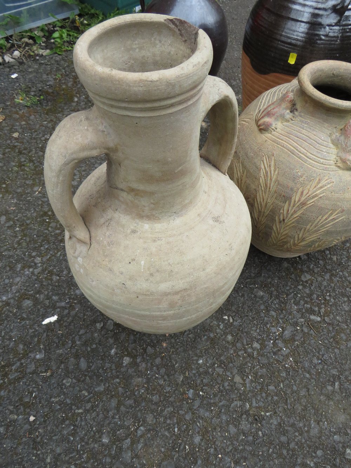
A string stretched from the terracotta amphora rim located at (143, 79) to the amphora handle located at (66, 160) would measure 160 mm.
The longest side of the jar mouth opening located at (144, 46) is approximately 157 mm.
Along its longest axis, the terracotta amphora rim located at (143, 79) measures 168 mm.
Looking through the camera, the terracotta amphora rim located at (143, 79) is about 592 mm away.
